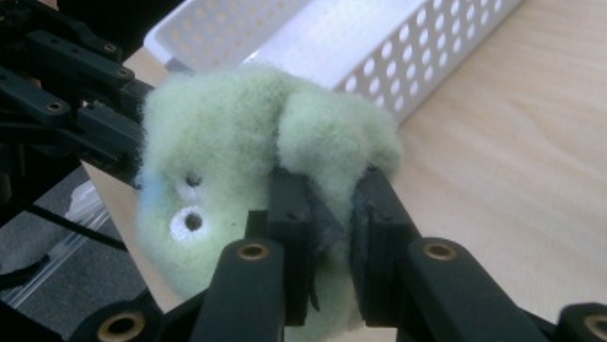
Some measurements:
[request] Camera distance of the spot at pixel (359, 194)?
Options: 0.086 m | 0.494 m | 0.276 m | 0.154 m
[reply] 0.086 m
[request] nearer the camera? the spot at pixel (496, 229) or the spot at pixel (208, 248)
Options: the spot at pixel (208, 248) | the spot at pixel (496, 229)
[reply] the spot at pixel (208, 248)
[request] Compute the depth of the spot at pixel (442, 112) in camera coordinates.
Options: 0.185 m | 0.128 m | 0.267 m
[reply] 0.267 m
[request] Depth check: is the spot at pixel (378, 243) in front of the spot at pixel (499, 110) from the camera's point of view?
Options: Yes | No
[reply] Yes
